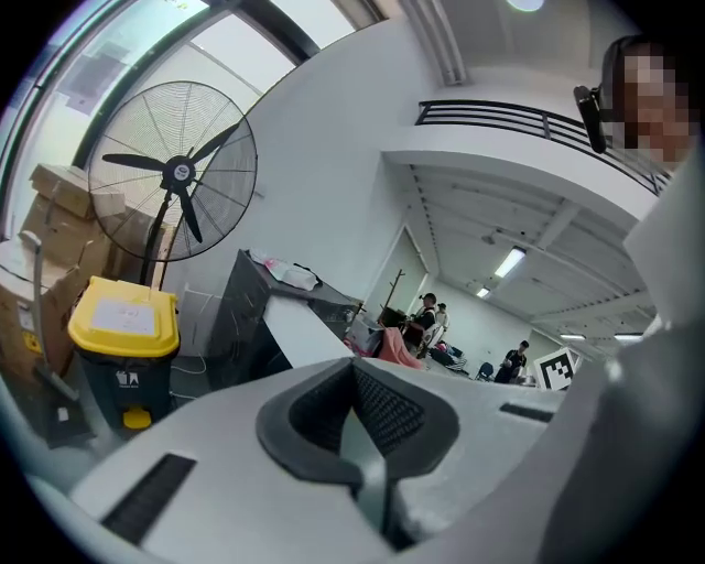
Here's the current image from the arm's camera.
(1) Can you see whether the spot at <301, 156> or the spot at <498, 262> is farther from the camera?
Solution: the spot at <498, 262>
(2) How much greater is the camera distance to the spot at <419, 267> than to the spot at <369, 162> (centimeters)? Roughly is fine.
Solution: 297 cm
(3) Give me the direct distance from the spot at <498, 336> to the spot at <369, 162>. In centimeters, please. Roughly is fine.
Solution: 624 cm
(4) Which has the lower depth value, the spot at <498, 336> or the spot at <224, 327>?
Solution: the spot at <224, 327>
